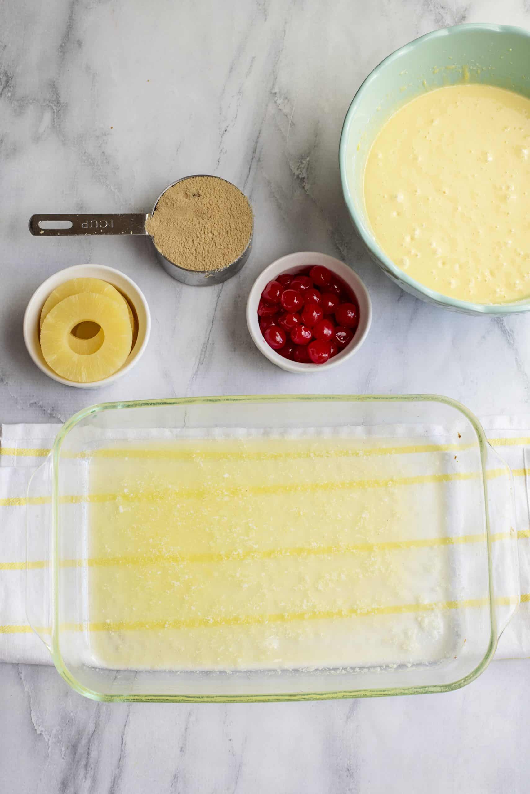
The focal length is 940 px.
The image puts the rectangular glass dish located at [273, 546] at a depth of 75 centimeters.
The depth of the pineapple ring located at [76, 290] is 77 centimeters.
The segment joining the pineapple ring located at [76, 290] and the small white bowl located at [86, 274] has a length of 2 centimeters.
The distance from the camera to the metal measuring cup comes out to 78 centimeters.
The small white bowl located at [86, 274] has a depth from the camera of 78 centimeters.
The estimated depth of pixel [512, 252] from the camera is 75 centimeters.
The depth of pixel [202, 10] is 83 centimeters.
